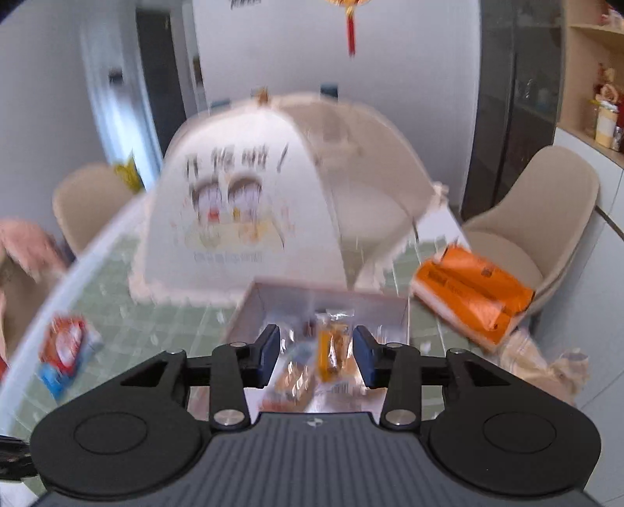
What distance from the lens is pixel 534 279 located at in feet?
2.853

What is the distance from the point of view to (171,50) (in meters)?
2.726

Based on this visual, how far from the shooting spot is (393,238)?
1.708ft

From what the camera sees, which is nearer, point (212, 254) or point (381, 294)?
point (381, 294)

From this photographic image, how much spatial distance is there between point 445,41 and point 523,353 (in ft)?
6.199

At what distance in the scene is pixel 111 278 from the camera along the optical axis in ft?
1.628

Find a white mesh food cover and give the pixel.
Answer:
(273, 195)

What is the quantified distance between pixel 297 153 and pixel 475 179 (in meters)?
1.739

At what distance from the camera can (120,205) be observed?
3.324 feet

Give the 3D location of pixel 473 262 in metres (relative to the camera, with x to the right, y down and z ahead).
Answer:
(0.199, 0.000, 0.330)

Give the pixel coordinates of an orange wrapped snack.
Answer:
[332,347]

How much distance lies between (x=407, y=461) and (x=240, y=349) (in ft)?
0.212

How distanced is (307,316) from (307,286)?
0.155 feet

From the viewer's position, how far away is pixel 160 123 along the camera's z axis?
284.2 centimetres

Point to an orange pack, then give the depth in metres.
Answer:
[472, 289], 0.332 metres

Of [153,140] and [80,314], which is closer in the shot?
[80,314]

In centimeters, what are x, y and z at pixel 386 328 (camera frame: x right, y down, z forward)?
(9.2, 8.6, 36.5)

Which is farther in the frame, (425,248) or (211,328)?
(425,248)

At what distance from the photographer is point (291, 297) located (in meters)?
0.367

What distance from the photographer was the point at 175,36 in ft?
8.854
